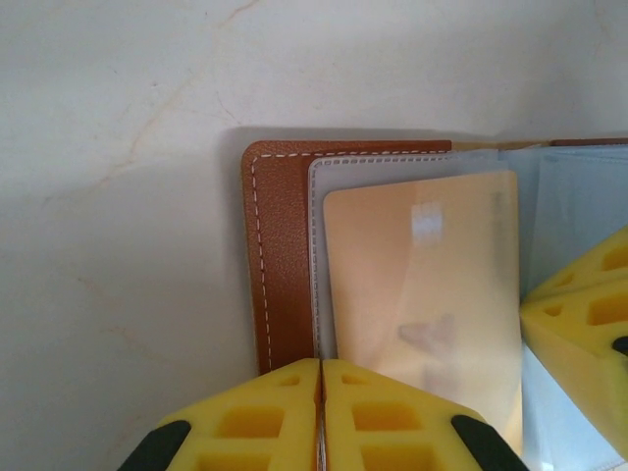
**What depth would a depth sensor at the camera report for the card holder at [280, 255]? Give it in cm. Roughly is fine. Reply in plain English.**
The range from the camera to the card holder at [280, 255] is 9 centimeters.

**How far from pixel [597, 416] is the card holder at [280, 255]? Give it in cm. Roughly is fine. Reply in plain English.**
The direct distance between the card holder at [280, 255] and pixel [597, 416] works out to 8 centimeters.

**What is the Euclidean distance between pixel [150, 14] and pixel [340, 235]? Give it in cm. Roughly is fine. Reply in plain English.**
Pixel [150, 14] and pixel [340, 235] are 6 centimeters apart.

**How far does the camera sit from pixel [597, 416]? Give it in cm. Roughly is fine. Reply in plain English.**
The z-distance from the camera to pixel [597, 416] is 9 centimeters.

**Less than 4 centimeters from the camera: is that where pixel [98, 389] is? Write 1 for yes and 0 for no.**
0

**Please report the distance between the lens and pixel [270, 80]. Give it in cm. Roughly is fine. Reply in plain English.**
From the viewpoint of this photo, pixel [270, 80] is 9 centimeters away.

**Give the depth of pixel [194, 104] relative to the camera. Give it in cm. Roughly is fine. Reply in plain English.**
Pixel [194, 104] has a depth from the camera of 8 centimeters.

